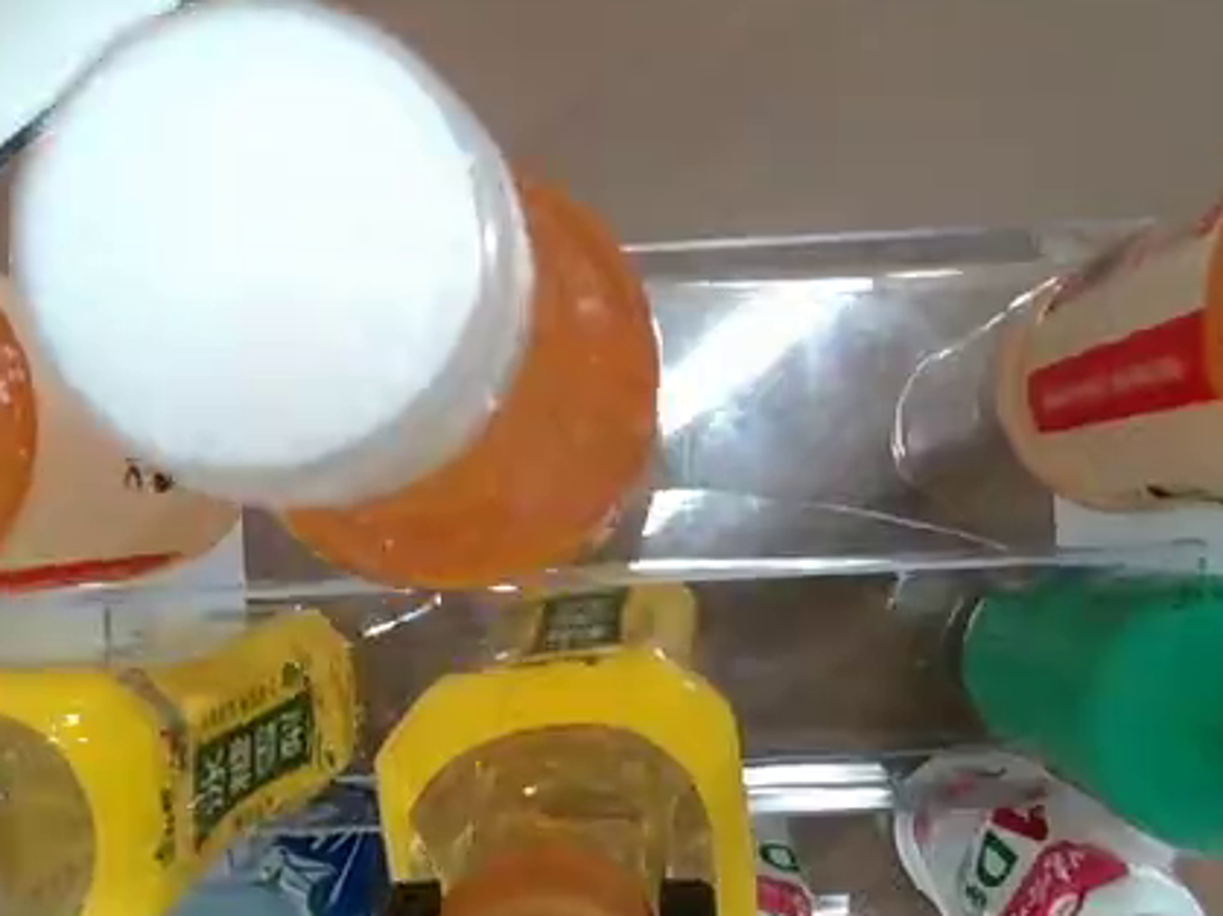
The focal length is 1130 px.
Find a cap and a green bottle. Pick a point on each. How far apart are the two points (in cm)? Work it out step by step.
Cap: at (275, 252), depth ≈ 8.5 cm
Green bottle: at (1204, 701), depth ≈ 23.5 cm
Offset across the image ≈ 15.8 cm
Depth offset = 23.5 - 8.5 = 15.0 cm
Distance = √(offset across the image² + depth offset²) = √(15.8² + 15.0²) = 21.8 cm
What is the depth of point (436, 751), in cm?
17.5
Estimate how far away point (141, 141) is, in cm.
8.5
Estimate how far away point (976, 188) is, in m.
0.469
